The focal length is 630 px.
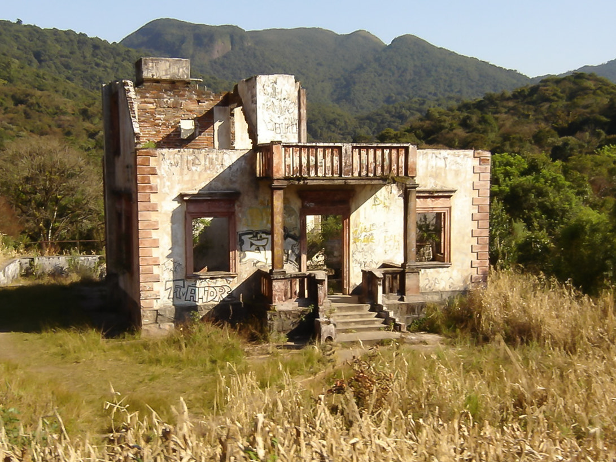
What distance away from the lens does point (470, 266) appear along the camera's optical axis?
632 inches

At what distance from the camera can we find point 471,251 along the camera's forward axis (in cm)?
1605

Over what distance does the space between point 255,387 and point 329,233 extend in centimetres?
1092

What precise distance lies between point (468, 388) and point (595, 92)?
2176 inches

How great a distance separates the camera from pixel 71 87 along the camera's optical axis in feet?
227

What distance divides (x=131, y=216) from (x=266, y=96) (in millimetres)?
5325

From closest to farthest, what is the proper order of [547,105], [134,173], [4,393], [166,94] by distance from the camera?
1. [4,393]
2. [134,173]
3. [166,94]
4. [547,105]

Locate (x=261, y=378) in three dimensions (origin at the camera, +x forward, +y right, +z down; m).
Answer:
(9.96, -0.73, 2.31)

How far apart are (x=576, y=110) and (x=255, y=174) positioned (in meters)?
44.7

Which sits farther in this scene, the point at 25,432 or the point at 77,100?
the point at 77,100

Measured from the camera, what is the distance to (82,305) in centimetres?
1802

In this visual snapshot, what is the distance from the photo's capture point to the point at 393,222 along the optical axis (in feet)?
51.5

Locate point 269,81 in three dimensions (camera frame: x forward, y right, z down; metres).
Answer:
(17.97, -1.10, -4.25)

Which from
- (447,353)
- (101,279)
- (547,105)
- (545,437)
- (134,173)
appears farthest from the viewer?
(547,105)

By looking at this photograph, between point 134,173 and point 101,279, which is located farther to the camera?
point 101,279

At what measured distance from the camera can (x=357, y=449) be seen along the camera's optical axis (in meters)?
5.40

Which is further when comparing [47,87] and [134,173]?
[47,87]

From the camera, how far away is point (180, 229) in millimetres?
14203

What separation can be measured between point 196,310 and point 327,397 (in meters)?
6.91

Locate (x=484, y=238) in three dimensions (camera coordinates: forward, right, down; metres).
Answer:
(16.11, 4.48, 0.18)

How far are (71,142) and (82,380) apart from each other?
126 feet

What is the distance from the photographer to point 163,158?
14.0 metres

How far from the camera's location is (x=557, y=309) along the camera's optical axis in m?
12.6
